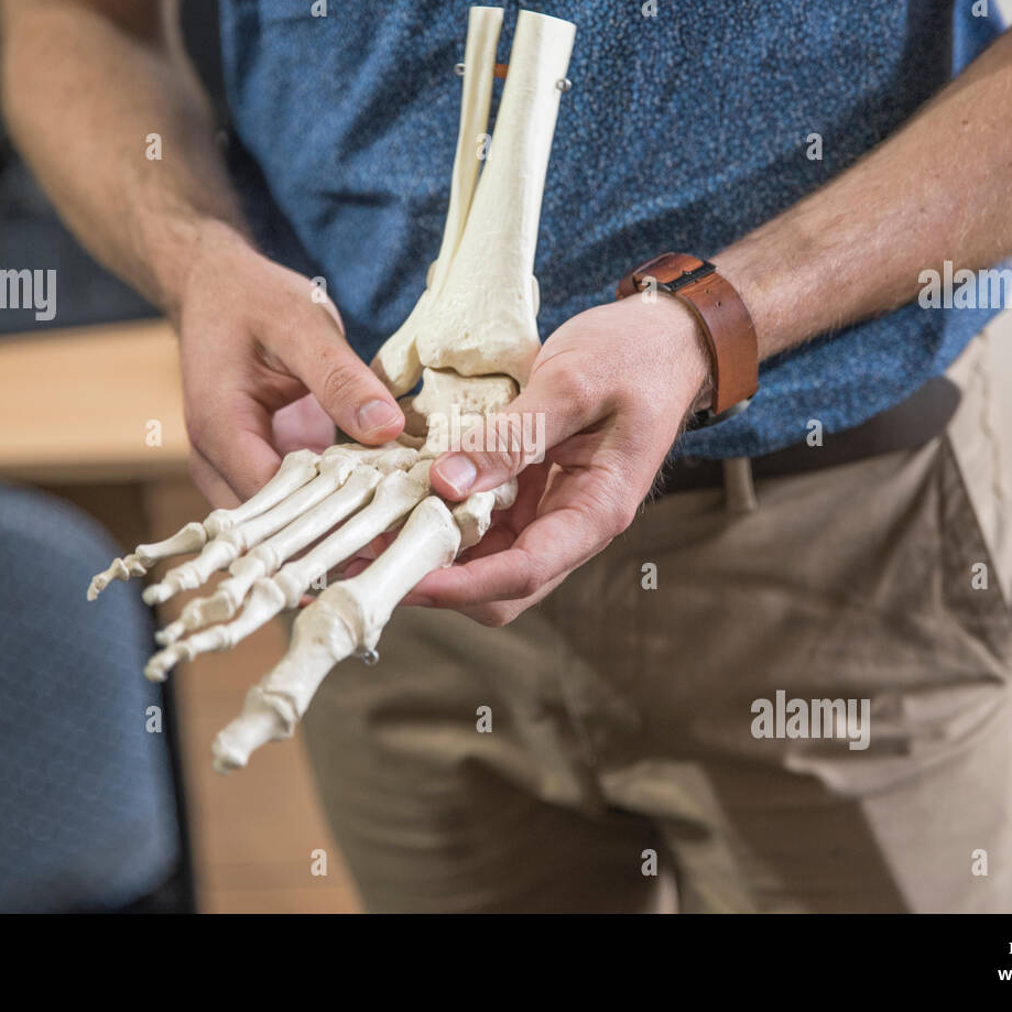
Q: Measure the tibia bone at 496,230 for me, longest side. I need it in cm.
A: 15.0
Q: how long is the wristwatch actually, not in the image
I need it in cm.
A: 7.0
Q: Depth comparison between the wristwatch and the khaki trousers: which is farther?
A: khaki trousers
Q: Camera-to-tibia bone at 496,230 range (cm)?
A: 68.3
